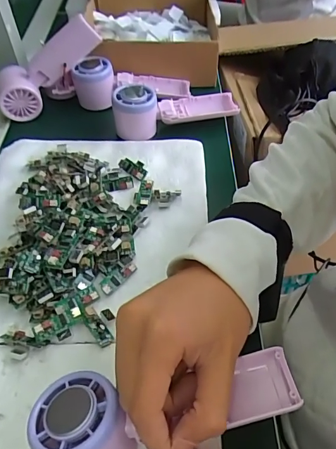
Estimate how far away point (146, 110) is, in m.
0.501
